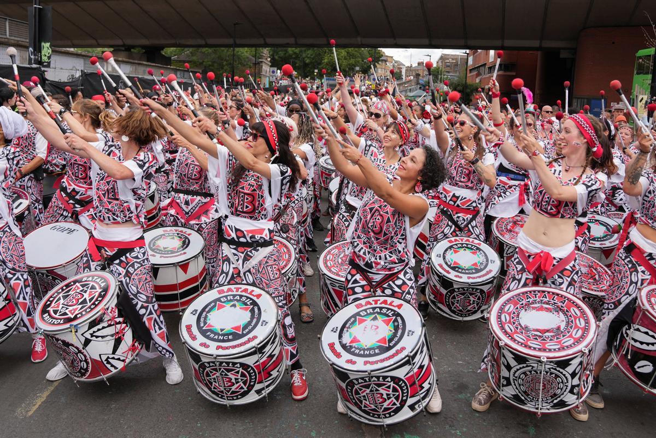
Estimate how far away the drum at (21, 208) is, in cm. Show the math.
Edges: (14, 186), (21, 225)
Real span ≈ 40.7 cm
Span in pixels = sqrt((21 - 14)^2 + (225 - 186)^2) = 40 px
Focal length ≈ 500 px
Depth = focal length * real span / span in pixels = 500 * 40.7 / 40 = 508.8 cm
